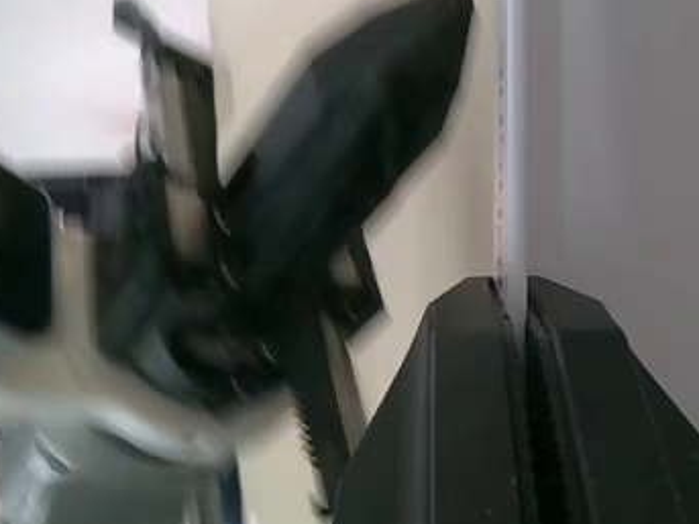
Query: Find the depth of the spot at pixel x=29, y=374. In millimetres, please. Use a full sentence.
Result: The spot at pixel x=29, y=374 appears at a camera distance of 170 mm.
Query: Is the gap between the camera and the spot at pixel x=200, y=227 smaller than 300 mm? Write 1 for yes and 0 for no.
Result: 1
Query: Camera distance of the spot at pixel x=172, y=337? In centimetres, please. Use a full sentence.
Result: The range from the camera to the spot at pixel x=172, y=337 is 17 cm.
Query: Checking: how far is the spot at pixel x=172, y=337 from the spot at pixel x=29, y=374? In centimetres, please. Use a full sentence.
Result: A straight line from the spot at pixel x=172, y=337 to the spot at pixel x=29, y=374 would be 3 cm long.
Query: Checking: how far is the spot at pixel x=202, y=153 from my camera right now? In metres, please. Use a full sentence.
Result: The camera is separated from the spot at pixel x=202, y=153 by 0.16 m.
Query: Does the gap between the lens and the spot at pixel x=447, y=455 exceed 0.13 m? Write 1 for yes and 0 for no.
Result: 0
